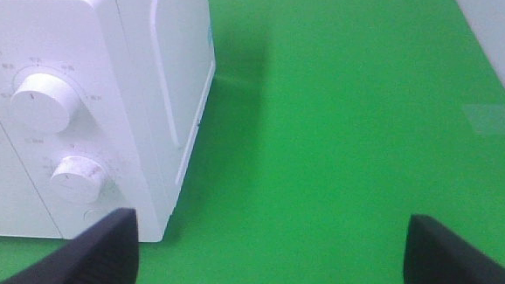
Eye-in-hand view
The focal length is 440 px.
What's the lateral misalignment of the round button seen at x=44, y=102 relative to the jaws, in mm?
141 to the left

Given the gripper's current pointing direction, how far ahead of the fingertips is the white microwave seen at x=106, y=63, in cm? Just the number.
17.0

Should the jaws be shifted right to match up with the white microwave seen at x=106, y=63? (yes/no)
No

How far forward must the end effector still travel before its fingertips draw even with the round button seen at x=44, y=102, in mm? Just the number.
164

